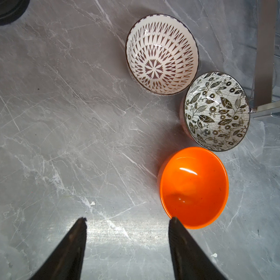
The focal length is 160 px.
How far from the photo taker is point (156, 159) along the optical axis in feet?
0.930

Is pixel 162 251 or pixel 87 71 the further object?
pixel 162 251

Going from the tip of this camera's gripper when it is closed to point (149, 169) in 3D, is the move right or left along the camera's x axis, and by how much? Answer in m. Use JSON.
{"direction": "right", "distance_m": 0.024}

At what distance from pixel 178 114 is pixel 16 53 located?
283mm

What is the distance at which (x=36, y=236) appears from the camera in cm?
23.0

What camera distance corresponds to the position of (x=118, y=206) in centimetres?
26.3

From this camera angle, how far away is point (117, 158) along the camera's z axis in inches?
10.43

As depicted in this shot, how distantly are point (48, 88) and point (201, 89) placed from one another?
0.258 m

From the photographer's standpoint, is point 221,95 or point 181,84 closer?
point 181,84

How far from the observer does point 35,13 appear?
23.8 cm

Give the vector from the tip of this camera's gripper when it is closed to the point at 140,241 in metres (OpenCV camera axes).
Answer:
(0.006, 0.113, 0.176)

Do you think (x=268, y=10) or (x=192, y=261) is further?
(x=268, y=10)

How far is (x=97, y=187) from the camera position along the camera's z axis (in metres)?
0.255

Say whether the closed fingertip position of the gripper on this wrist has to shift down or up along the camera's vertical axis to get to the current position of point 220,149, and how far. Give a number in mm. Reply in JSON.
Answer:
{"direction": "up", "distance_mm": 35}

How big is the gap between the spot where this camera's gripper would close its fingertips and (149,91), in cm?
17.0

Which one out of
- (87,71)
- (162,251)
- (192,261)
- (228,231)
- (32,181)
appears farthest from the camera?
(228,231)

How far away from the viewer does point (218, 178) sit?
25.8 cm

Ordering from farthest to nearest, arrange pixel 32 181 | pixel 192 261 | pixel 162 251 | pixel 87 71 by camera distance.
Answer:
pixel 162 251, pixel 87 71, pixel 32 181, pixel 192 261

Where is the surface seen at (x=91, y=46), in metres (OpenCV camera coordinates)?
(-0.083, -0.148, 0.259)

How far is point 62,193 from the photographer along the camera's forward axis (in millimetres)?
241

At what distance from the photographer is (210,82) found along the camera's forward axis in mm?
272

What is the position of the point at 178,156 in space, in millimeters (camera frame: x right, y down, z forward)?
(56, 23, 243)

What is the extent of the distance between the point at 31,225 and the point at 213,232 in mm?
315

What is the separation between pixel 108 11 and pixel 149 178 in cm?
28.3

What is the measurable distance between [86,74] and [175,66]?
0.498 ft

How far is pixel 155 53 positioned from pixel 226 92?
13.8 cm

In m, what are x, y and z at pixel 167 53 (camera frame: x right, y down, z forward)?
(0.046, -0.139, 0.272)
